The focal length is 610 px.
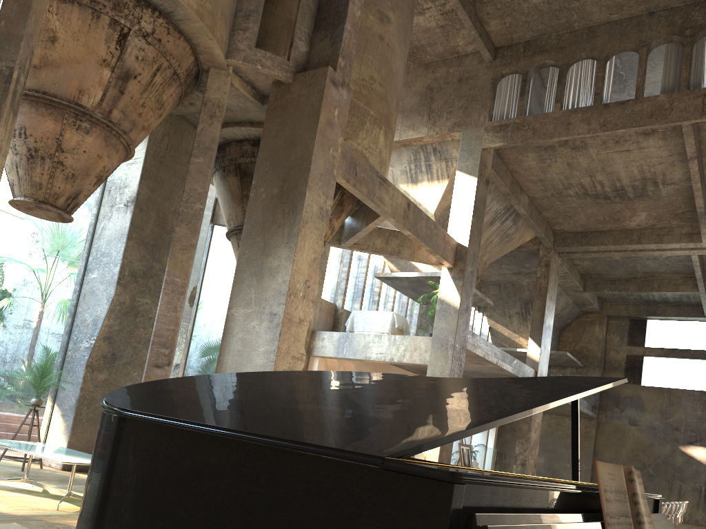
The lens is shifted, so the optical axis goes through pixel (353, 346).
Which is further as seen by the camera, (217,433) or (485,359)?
(485,359)

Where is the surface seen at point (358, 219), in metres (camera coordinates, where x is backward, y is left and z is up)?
(-13.55, -0.12, 2.84)

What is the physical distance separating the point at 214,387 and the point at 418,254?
13365 mm

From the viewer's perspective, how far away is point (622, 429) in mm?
27417

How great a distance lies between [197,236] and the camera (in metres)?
8.74

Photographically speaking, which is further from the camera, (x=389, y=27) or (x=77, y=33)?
(x=389, y=27)

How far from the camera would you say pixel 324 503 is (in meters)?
0.90

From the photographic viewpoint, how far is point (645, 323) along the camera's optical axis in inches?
1096

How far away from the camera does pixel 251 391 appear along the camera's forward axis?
5.06 ft

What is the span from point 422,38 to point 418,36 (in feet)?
0.32

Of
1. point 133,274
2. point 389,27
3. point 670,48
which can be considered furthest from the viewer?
point 670,48

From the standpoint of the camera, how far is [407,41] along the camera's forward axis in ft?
41.5

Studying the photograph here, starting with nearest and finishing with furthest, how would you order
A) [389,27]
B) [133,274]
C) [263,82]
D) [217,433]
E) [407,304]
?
[217,433] < [263,82] < [133,274] < [389,27] < [407,304]

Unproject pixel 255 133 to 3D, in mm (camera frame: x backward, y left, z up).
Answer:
(-10885, 1753, 3831)

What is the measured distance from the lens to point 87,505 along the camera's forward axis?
1.31 m

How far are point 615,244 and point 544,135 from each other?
7.31 meters

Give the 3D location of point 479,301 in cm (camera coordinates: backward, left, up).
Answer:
(-1939, -405, 144)

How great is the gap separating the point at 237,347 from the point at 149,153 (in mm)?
4259

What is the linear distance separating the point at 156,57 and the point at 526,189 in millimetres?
12733

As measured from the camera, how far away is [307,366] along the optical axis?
56.1 feet

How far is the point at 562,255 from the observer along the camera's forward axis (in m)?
21.7

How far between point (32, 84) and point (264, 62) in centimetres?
312

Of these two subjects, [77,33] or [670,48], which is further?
[670,48]
